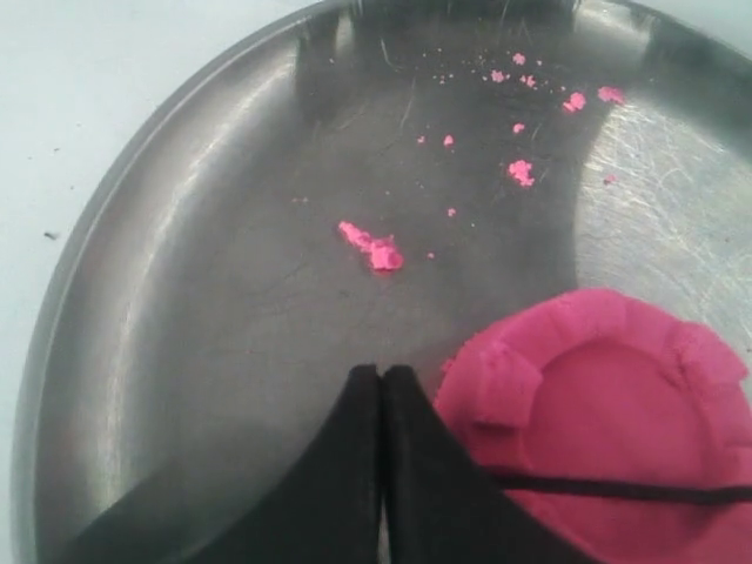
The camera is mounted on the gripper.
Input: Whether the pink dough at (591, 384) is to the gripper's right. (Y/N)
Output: Y
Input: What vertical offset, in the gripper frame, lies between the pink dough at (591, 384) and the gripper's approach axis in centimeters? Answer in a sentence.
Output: In the wrist view, the vertical jog that puts the tool tip in line with the pink dough at (591, 384) is 0.8 cm up.
